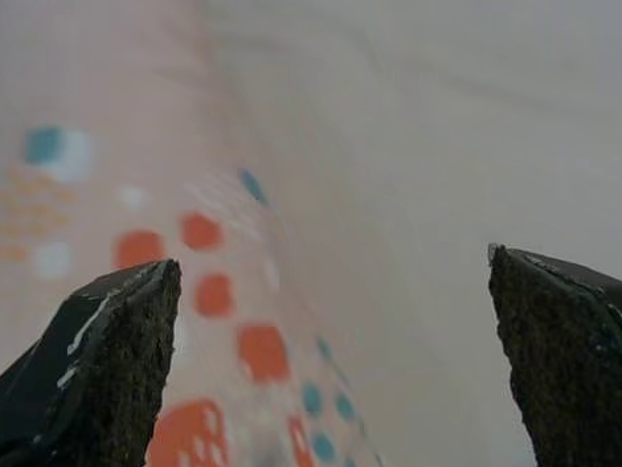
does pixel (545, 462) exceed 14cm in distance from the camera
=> Nope.
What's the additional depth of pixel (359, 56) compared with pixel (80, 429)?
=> ~48.4cm.
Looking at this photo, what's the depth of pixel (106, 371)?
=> ~7.2cm.
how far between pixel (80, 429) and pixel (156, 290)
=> ~3.6cm.
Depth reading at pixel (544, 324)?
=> ~8.9cm.
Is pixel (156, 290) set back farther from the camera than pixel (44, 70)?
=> Nope.
